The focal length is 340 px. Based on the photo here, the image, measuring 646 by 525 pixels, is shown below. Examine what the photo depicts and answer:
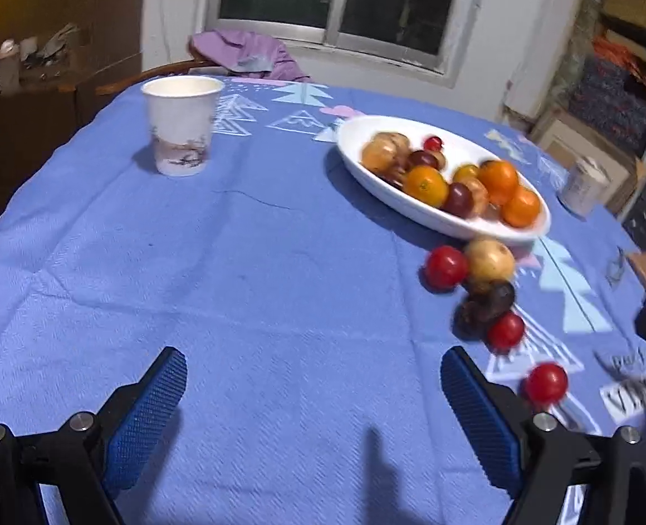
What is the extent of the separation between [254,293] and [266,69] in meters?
1.01

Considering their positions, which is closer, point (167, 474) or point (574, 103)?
point (167, 474)

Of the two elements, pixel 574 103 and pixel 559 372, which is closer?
pixel 559 372

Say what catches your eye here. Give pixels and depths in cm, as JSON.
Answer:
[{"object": "drink can", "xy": [583, 185], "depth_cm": 41.1}, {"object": "tan round fruit", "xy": [489, 259], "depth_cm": 23.7}, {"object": "white plate", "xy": [362, 175], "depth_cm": 29.2}, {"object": "paper cup", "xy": [180, 125], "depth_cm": 25.8}]

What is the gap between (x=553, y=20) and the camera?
1029 millimetres

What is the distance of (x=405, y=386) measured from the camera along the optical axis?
0.18 m

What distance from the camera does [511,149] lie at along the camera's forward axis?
587mm

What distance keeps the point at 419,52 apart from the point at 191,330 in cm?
162.8

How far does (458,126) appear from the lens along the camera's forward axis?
60.0cm

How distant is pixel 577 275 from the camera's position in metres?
0.31

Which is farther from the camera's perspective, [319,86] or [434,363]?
[319,86]

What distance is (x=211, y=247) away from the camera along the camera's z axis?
23.0cm

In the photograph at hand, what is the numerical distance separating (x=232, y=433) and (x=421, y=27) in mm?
1696

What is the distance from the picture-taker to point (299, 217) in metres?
0.28

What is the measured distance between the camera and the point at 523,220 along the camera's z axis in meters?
0.31

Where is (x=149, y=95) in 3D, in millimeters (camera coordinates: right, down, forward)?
(-144, -139, 235)

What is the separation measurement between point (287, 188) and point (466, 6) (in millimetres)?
1547

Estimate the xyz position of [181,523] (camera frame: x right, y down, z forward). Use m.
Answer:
(-0.058, 0.110, 0.103)
